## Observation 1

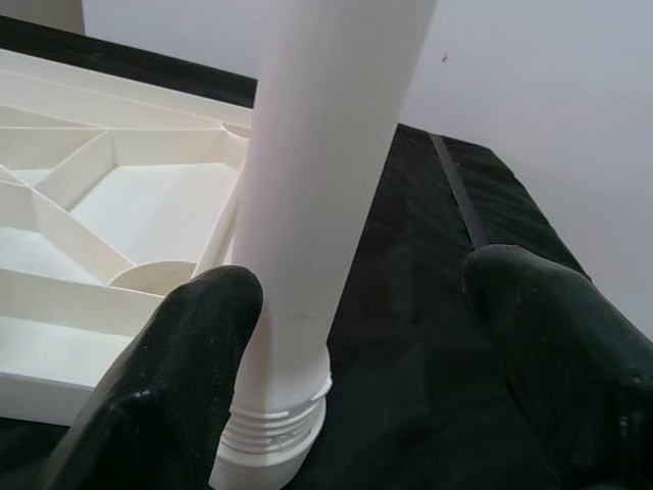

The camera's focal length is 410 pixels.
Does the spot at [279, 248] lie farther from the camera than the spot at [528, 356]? yes
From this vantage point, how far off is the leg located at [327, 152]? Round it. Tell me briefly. Depth: 0.09 metres.
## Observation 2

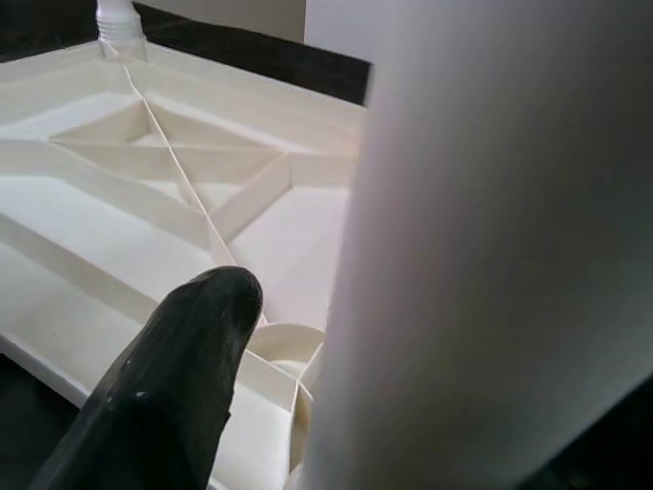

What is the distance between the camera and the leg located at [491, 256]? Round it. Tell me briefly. It's 0.04 metres away.
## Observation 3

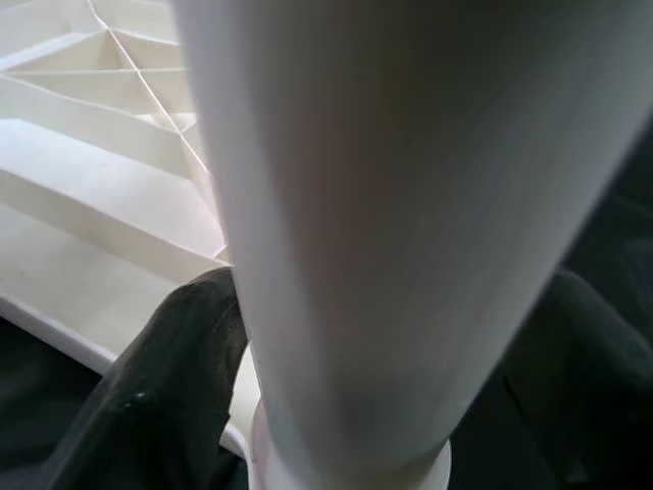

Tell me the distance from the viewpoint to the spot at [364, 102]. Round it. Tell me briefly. Estimated at 0.04 metres.
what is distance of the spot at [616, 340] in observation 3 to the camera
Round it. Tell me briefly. 0.06 metres, roughly.
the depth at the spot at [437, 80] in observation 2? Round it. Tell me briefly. About 0.04 metres.
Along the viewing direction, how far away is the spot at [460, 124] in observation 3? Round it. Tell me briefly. I'd estimate 0.03 metres.
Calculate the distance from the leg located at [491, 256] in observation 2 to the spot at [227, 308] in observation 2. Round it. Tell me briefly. It's about 0.05 metres.
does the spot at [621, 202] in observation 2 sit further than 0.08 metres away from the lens no
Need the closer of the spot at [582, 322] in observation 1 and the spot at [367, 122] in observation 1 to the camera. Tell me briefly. The nearer one is the spot at [582, 322] in observation 1.
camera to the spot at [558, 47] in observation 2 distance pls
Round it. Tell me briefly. It's 0.03 metres away.
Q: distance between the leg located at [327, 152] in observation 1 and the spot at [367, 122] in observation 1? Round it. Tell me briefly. 0.01 metres or so.
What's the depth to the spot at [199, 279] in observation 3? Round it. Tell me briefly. Maybe 0.07 metres.
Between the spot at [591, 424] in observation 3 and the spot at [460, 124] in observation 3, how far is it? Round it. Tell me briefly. About 0.05 metres.
